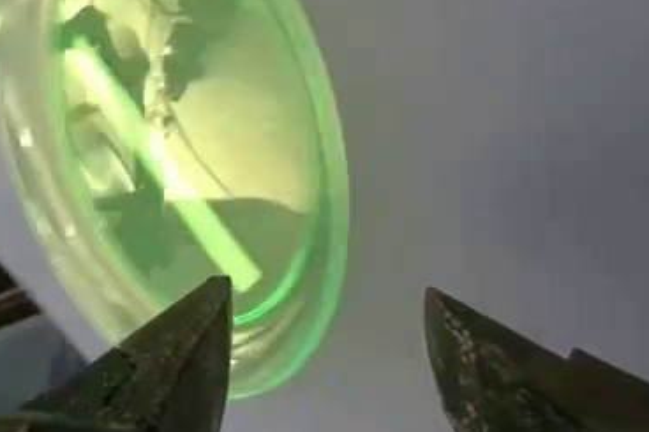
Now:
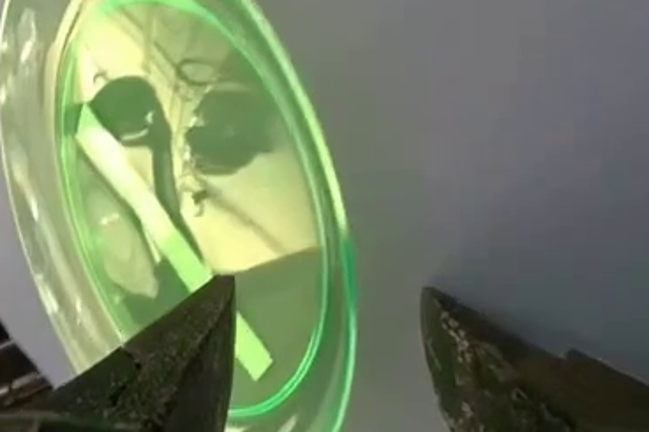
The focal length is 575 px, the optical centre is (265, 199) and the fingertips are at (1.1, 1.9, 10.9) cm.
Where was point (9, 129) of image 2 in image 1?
[1, 58]
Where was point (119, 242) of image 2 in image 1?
[103, 165]
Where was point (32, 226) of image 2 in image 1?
[23, 154]
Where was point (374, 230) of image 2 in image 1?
[369, 171]
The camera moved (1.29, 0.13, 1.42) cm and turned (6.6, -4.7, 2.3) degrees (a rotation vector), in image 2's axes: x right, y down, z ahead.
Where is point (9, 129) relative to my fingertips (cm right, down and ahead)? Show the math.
Same point in image 1: (1, 58)
Lens distortion: small
With the camera's turn undone = (1, 58) rotated by (-6.6, 4.7, -2.3) degrees = (57, 139)
Shift in x = 57 − 9 = 48 px
Pixels from centre = 57 − 265 = -208 px
Depth = (focal length × move right − pixels from centre × move ahead) / shift = (575 × 1.29 − (-208) × 1.42) / 48 = (741.75 − (-295.36)) / 48 = 1037.11 / 48 = 21.6 cm
Right of the camera = (x − centre x) × depth / focal length = (9 − 265) × 21.6 / 575 = -9.6 cm
Down from the camera = (y − centre y) × depth / focal length = (129 − 199) × 21.6 / 575 = -2.6 cm
Offset = (right, down, depth) − fingertips = (-9.6, -2.6, 21.6) − (1.1, 1.9, 10.9) = (-10.7, -4.5, 10.7) cm
Between the fingers? no
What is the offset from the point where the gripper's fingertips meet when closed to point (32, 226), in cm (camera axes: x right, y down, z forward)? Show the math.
Same point in image 1: (23, 154)
Lens distortion: small
With the camera's turn undone = (23, 154) rotated by (-6.6, 4.7, -2.3) degrees = (77, 229)
Shift in x = 77 − 32 = 45 px
Pixels from centre = 77 − 265 = -188 px
Depth = (focal length × move right − pixels from centre × move ahead) / shift = (575 × 1.29 − (-188) × 1.42) / 45 = (741.75 − (-266.96)) / 45 = 1008.71 / 45 = 22.4 cm
Right of the camera = (x − centre x) × depth / focal length = (32 − 265) × 22.4 / 575 = -9.1 cm
Down from the camera = (y − centre y) × depth / focal length = (226 − 199) × 22.4 / 575 = 1.1 cm
Offset = (right, down, depth) − fingertips = (-9.1, 1.1, 22.4) − (1.1, 1.9, 10.9) = (-10.2, -0.8, 11.5) cm
Between the fingers? no
